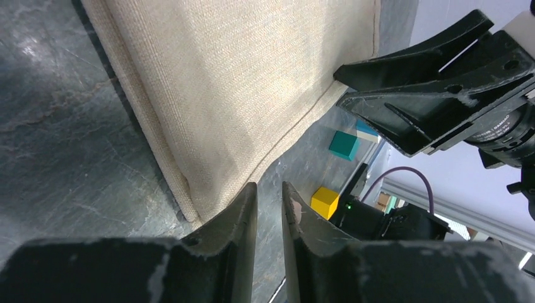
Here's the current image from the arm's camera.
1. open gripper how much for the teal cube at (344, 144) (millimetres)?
29 millimetres
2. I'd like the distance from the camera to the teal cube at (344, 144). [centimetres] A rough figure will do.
It's roughly 31 centimetres from the lens.
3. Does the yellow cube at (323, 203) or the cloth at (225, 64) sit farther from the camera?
The yellow cube is further.
